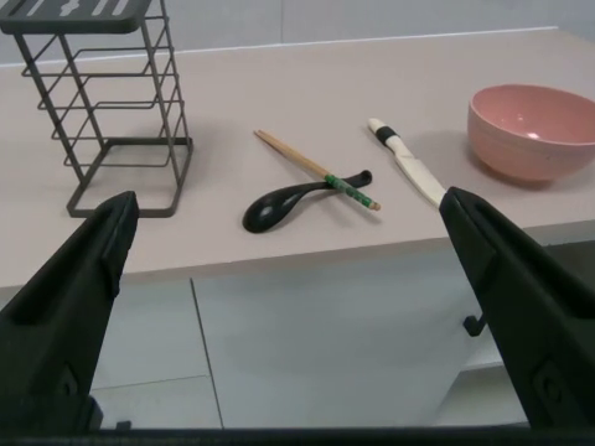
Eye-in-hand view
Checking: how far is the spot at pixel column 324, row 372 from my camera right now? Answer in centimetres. 58.9
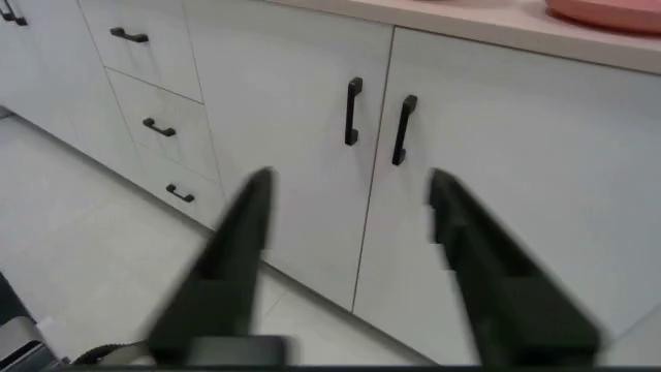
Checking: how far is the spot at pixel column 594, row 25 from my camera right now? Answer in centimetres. 33.4
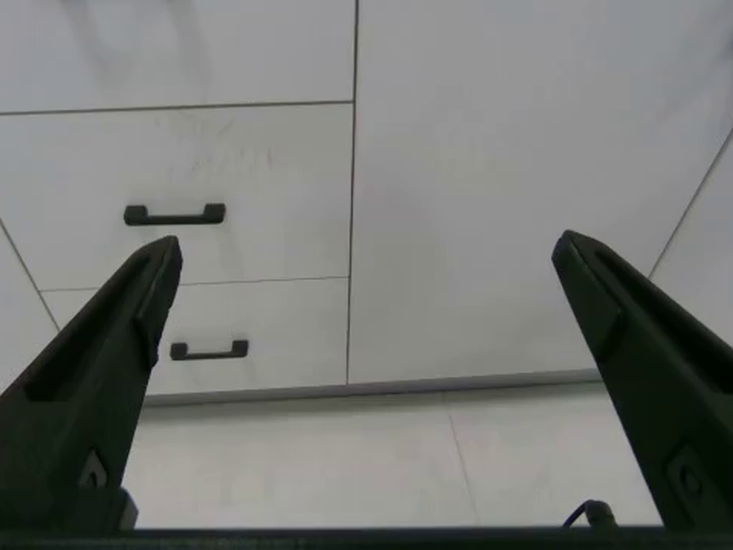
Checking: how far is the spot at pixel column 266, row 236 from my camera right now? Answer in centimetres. 55.7
